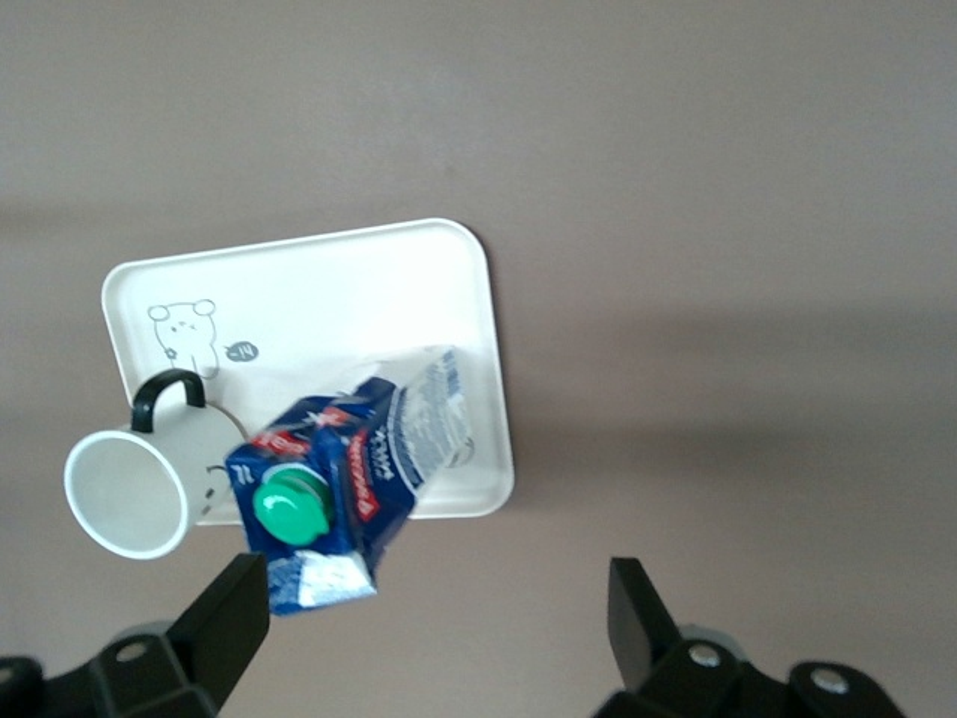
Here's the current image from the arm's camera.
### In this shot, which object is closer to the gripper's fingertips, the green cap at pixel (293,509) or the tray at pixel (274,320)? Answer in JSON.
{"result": "green cap"}

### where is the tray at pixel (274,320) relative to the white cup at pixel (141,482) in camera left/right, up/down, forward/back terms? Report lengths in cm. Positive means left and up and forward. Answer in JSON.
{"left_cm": -11.0, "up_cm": 12.6, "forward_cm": -1.3}

